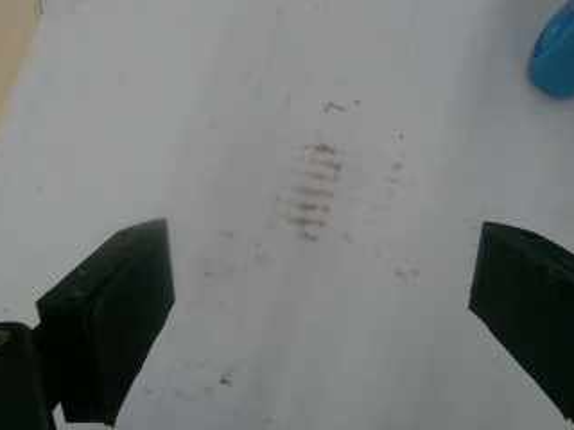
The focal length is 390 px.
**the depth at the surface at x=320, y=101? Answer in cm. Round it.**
about 29 cm

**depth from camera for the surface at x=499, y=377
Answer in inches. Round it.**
about 10 in

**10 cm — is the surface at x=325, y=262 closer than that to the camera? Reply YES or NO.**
NO

